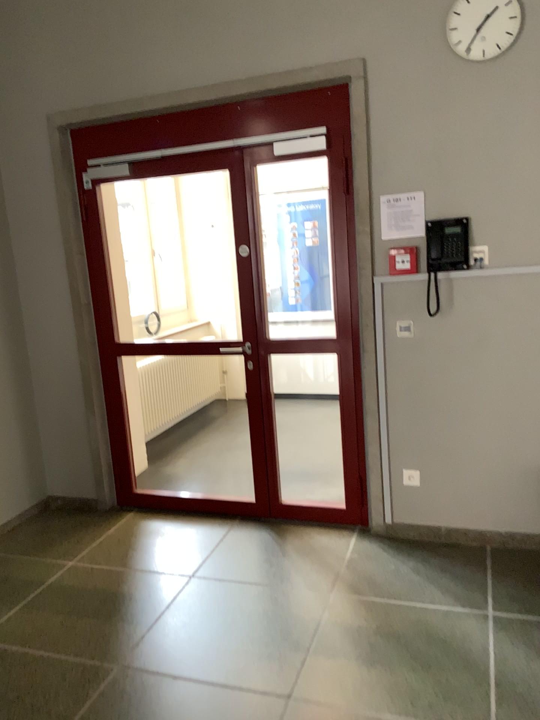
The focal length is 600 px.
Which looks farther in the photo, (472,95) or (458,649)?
(472,95)

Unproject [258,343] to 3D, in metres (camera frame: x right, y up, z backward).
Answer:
(-0.06, 0.05, -3.38)

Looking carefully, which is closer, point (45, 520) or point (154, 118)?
point (154, 118)

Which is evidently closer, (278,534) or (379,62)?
(379,62)

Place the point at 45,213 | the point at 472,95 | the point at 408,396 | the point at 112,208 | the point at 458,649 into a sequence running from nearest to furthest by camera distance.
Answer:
the point at 458,649, the point at 472,95, the point at 408,396, the point at 45,213, the point at 112,208

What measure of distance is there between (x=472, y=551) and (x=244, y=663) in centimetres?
135

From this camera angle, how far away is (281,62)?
9.98ft

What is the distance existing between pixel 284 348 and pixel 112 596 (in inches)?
61.7

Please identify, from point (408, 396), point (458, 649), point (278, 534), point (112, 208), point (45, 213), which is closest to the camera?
point (458, 649)

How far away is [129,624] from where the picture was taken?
2.65 m

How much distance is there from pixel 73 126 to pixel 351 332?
2.04m

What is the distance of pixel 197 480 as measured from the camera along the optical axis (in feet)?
13.8

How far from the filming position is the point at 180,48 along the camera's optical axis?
127 inches

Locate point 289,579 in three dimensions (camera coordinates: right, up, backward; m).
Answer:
(0.10, -1.11, -2.91)

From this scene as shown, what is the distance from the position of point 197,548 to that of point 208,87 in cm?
250

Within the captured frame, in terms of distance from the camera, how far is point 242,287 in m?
3.38

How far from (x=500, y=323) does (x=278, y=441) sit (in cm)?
237

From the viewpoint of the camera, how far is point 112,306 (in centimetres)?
377

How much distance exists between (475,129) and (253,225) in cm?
123

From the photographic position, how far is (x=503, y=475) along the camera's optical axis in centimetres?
306

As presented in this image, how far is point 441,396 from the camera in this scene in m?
3.10

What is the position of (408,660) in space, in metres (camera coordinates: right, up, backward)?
(0.54, -1.19, -2.30)

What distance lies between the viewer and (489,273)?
9.54ft
